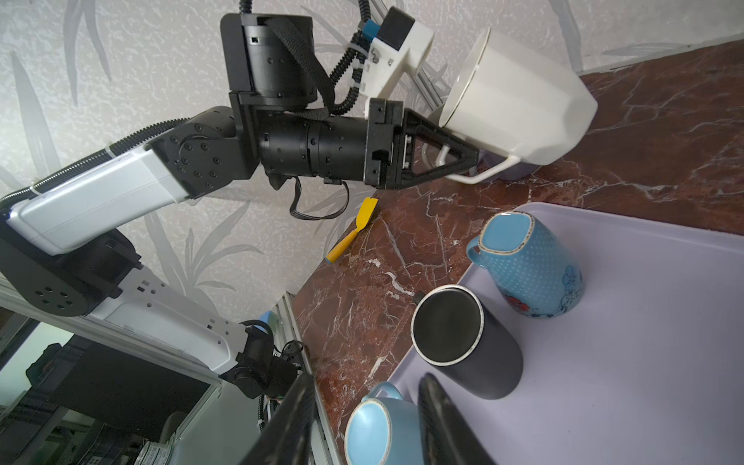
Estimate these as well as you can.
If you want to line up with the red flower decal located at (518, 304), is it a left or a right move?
Going by the photo, right.

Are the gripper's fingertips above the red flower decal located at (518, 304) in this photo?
No.

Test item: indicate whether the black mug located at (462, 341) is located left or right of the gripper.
Easy: right.

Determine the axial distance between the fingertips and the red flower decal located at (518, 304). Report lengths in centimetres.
16.2cm or so.

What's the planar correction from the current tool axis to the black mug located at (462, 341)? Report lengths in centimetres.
Move 9.4cm to the right and 10.2cm down.

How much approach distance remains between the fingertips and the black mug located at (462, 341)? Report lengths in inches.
The black mug located at (462, 341): 4.3in.

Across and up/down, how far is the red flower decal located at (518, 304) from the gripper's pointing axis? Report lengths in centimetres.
Move 17.5cm to the right and 10.7cm down.

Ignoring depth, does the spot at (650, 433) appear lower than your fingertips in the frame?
Yes.

